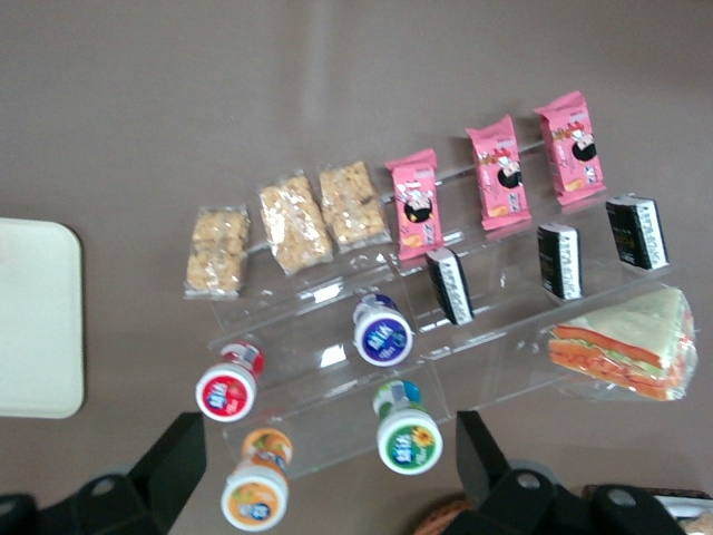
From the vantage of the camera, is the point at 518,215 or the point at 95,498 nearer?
the point at 95,498

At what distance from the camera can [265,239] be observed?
55.6cm

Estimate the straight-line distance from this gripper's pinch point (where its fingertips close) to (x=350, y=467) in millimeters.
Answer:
530

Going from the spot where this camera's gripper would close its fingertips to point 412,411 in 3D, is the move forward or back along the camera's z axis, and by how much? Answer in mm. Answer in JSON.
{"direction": "forward", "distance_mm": 224}

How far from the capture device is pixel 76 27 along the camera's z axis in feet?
1.656

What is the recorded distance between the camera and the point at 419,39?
1.732ft

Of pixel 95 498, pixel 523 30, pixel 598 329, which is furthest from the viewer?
pixel 523 30

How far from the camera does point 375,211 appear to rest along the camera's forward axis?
0.513 m

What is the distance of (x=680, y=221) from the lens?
23.19 inches

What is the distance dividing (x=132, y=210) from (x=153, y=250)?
0.185ft

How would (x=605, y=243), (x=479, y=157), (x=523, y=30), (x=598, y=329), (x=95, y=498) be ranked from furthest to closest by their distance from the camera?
(x=605, y=243) → (x=523, y=30) → (x=479, y=157) → (x=598, y=329) → (x=95, y=498)

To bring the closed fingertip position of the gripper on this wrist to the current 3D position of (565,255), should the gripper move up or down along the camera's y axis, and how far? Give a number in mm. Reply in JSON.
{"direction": "up", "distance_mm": 66}

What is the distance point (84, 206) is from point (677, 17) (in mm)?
790

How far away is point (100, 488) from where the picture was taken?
95mm

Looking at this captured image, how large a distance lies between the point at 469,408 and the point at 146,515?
59.6cm

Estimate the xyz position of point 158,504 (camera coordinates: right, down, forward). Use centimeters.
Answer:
(-5.1, 6.0, 10.8)

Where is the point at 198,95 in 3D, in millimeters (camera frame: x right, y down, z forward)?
(-200, -213, 525)

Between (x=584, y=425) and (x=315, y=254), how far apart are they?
0.478 meters

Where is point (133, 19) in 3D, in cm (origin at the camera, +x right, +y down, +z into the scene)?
(-27.2, -29.6, 50.6)

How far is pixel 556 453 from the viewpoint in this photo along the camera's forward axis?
643 mm

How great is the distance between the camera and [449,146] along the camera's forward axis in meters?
0.552

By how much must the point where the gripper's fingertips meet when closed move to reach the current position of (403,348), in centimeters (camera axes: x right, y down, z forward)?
(5.1, 2.5, 26.5)

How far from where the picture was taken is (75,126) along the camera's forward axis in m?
0.523

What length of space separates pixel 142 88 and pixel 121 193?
0.131 meters

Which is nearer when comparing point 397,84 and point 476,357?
point 397,84

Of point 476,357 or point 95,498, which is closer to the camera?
point 95,498

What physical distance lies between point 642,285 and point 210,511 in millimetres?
642
